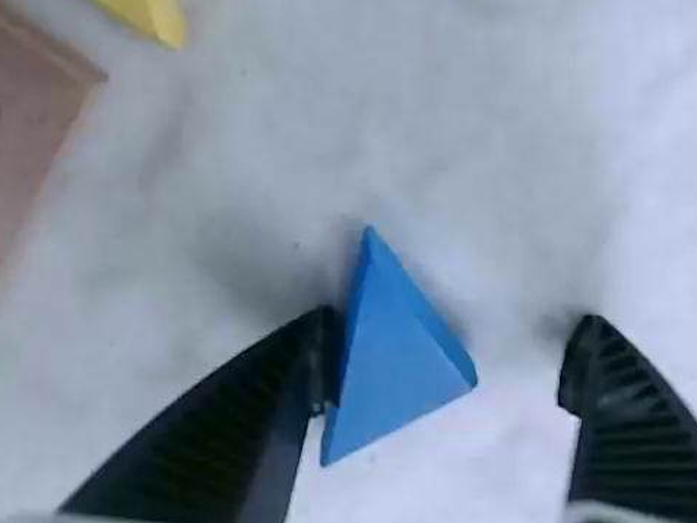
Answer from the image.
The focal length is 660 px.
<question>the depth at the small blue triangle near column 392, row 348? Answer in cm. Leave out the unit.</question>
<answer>11.1</answer>
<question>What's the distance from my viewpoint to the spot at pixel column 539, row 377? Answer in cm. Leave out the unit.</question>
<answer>12.2</answer>
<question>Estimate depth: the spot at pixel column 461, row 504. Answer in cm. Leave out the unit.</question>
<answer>13.6</answer>
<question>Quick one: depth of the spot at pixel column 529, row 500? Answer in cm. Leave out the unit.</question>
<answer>13.5</answer>
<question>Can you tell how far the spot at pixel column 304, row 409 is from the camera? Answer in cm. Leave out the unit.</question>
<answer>11.2</answer>
